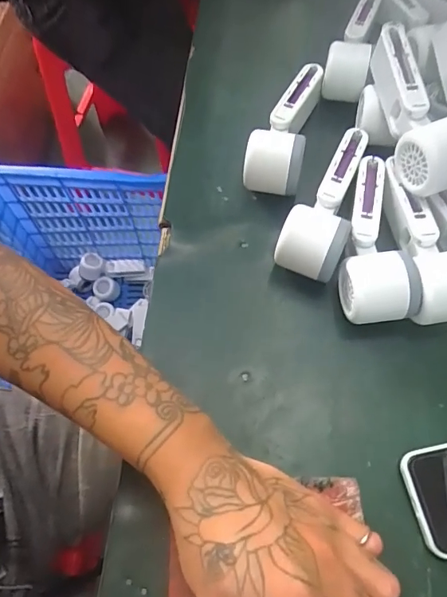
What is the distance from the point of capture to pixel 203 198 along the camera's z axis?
48.5 cm

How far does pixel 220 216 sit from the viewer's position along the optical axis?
47.0 cm

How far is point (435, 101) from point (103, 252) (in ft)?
2.952

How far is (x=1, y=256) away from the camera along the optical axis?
333 millimetres

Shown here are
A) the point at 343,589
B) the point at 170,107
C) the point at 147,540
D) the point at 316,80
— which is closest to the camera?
the point at 343,589

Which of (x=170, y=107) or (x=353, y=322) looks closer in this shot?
(x=353, y=322)

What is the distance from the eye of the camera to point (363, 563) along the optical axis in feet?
0.873

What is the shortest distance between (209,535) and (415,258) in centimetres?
27.0

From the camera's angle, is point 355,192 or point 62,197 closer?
point 355,192

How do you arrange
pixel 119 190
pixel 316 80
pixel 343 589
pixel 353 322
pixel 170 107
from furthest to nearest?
1. pixel 119 190
2. pixel 170 107
3. pixel 316 80
4. pixel 353 322
5. pixel 343 589

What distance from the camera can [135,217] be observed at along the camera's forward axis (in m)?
1.049

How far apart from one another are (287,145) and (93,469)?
0.405 metres

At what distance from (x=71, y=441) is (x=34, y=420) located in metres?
0.049

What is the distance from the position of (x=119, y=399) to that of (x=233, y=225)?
0.753ft

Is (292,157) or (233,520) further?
(292,157)

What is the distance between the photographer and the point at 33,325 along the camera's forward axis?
30.9cm

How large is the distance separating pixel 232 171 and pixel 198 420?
271 mm

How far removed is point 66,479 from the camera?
51.6 centimetres

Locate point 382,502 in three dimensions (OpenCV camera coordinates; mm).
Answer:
(120, 154, 351)

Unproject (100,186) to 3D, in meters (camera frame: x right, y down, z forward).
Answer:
(-0.241, -0.219, 0.908)

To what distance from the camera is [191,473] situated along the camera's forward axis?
0.277 m

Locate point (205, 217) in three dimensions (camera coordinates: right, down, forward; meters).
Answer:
(-0.019, -0.084, 0.474)

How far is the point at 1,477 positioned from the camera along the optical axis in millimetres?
486
